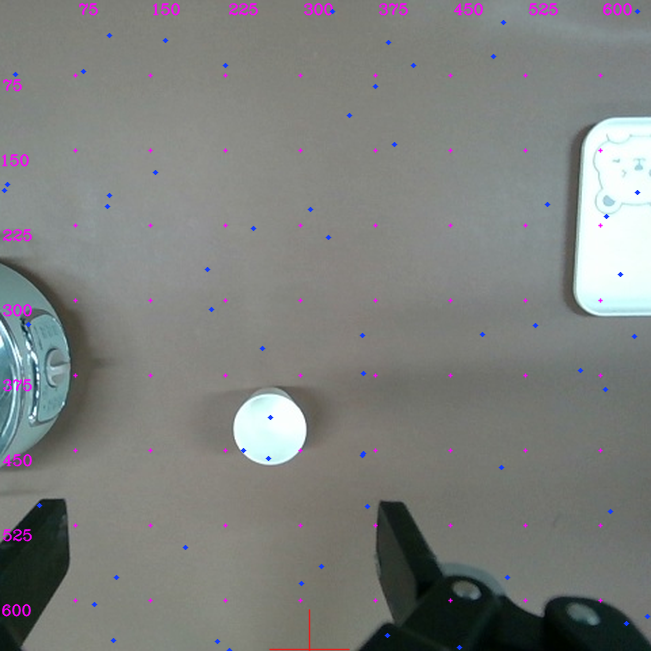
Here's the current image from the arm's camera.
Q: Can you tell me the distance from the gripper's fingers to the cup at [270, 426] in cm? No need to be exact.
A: I estimate 39 cm.
